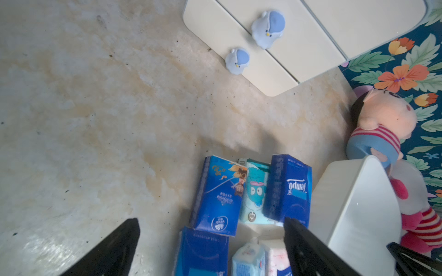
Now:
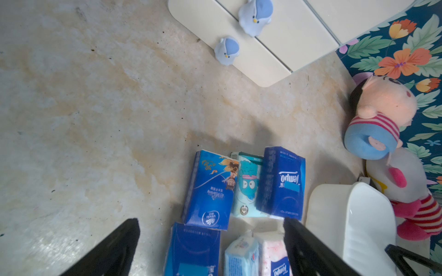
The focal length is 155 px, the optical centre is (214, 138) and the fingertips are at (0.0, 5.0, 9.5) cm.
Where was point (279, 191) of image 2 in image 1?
[287, 198]
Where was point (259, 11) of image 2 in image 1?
[272, 26]
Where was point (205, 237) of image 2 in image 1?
[214, 242]
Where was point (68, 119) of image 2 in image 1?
[84, 121]
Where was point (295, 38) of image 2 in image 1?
[304, 51]
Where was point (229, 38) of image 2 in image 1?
[240, 49]
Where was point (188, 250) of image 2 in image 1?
[197, 255]
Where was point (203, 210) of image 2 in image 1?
[212, 215]
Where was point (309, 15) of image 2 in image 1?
[319, 31]
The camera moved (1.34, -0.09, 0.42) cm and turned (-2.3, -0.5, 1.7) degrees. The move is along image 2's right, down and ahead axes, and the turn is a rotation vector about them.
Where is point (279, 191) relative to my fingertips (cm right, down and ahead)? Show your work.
In image 1: (287, 198)
Lens distortion: small
With the camera's turn undone = (287, 198) rotated by (2.3, 0.5, -1.7) degrees = (289, 189)
Parallax in x = 289 − 279 = 10 px
Pixels from centre = 289 − 214 = 75 px
Depth = (focal length × move right − pixels from centre × move ahead) ÷ parallax = (155 × 1.34 − 75 × 0.42) ÷ 10 = (207.7 − 31.5) ÷ 10 = 176.2 ÷ 10 = 17.6 cm
Right of the camera ≈ 7.4 cm
Down from the camera ≈ 5.6 cm
From the fingertips = (right, down, depth) − fingertips = (7.4, 5.6, 17.6) − (0.0, 5.0, 9.5) = (7.4, 0.6, 8.1) cm
Between the fingers? no
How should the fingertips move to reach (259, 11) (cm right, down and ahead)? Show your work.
In image 1: (272, 26)
Lens distortion: small
With the camera's turn undone = (272, 26) rotated by (2.3, 0.5, -1.7) degrees = (272, 14)
Parallax in x = 272 − 259 = 13 px
Pixels from centre = 272 − 214 = 58 px
Depth = (focal length × move right − pixels from centre × move ahead) ÷ parallax = (155 × 1.34 − 58 × 0.42) ÷ 13 = (207.7 − 24.36) ÷ 13 = 183.34 ÷ 13 = 14.1 cm
Right of the camera ≈ 4.1 cm
Down from the camera ≈ -10.9 cm
From the fingertips = (right, down, depth) − fingertips = (4.1, -10.9, 14.1) − (0.0, 5.0, 9.5) = (4.1, -15.9, 4.6) cm
Between the fingers? no
